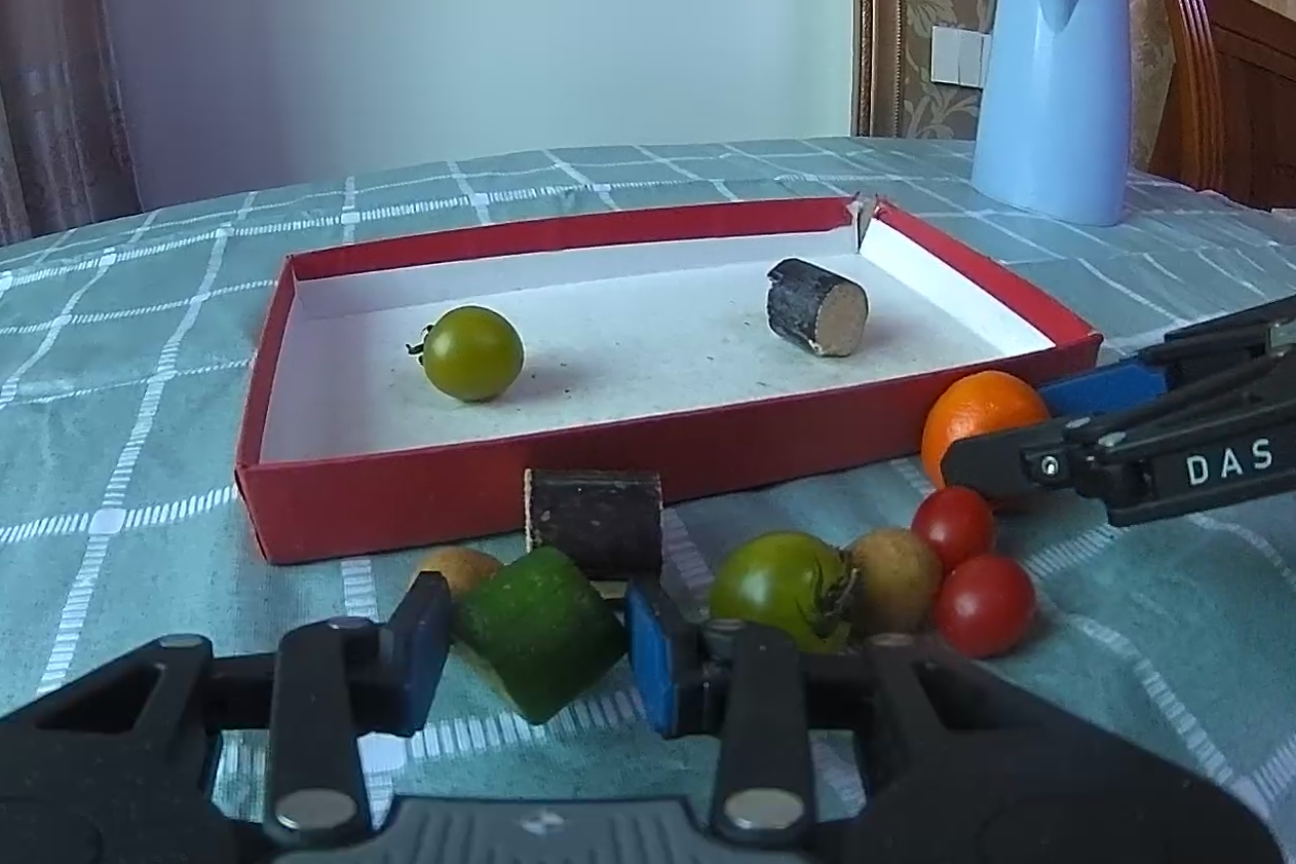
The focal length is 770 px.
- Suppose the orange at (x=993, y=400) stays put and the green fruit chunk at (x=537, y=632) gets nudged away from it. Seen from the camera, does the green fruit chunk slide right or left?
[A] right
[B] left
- [B] left
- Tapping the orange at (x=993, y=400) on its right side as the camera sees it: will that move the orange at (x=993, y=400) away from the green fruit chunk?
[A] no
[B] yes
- [A] no
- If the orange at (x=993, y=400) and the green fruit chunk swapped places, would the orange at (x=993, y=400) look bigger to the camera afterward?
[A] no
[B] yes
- [B] yes
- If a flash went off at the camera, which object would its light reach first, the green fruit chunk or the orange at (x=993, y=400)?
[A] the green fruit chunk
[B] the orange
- [A] the green fruit chunk
